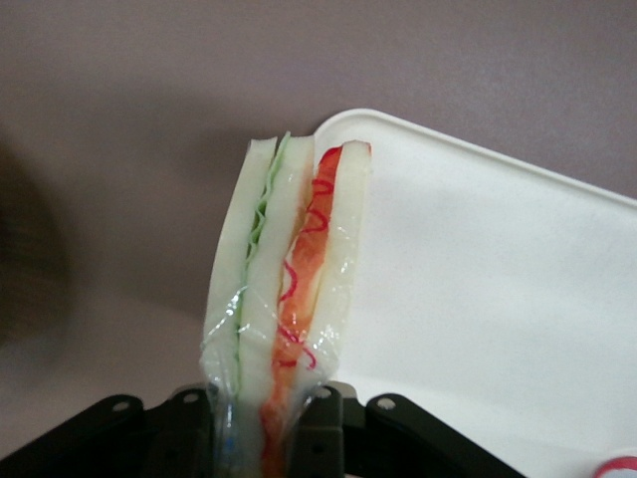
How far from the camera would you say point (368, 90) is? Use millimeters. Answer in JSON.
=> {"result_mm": 235}
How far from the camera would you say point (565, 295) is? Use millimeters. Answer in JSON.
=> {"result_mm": 265}
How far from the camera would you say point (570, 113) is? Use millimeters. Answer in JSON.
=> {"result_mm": 231}
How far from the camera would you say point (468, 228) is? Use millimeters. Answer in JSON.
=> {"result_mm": 255}
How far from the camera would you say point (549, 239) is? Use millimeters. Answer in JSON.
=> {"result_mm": 254}
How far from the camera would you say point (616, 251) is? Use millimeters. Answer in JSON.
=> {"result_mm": 254}
